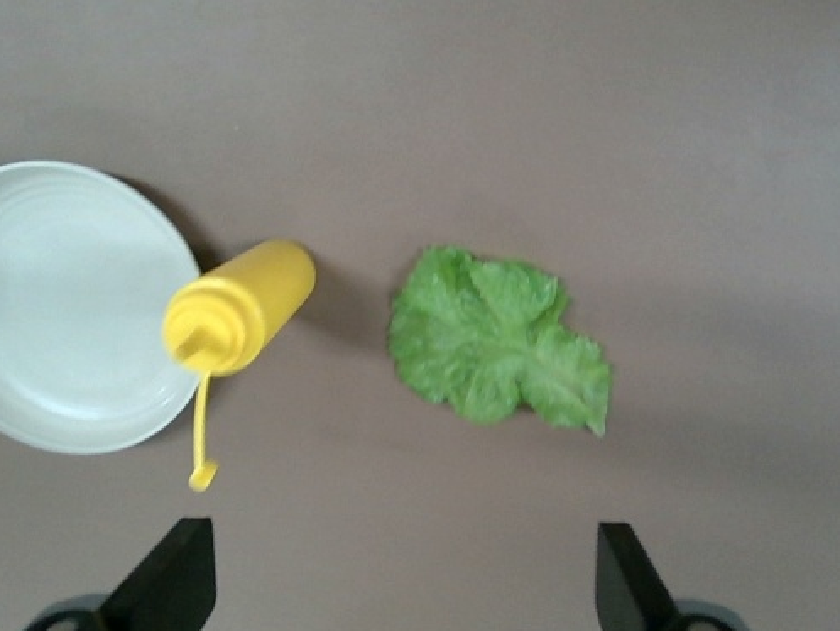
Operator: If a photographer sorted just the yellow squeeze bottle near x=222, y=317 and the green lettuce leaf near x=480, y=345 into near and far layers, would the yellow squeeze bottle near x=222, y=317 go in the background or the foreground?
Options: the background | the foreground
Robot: the foreground
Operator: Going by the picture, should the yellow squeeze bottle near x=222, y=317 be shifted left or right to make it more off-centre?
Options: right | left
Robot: left
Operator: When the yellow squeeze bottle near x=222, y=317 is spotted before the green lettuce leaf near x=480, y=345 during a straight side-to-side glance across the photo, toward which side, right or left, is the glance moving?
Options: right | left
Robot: right
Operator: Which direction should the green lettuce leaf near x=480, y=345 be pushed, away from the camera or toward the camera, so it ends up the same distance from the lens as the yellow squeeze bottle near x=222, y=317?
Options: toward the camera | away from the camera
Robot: toward the camera
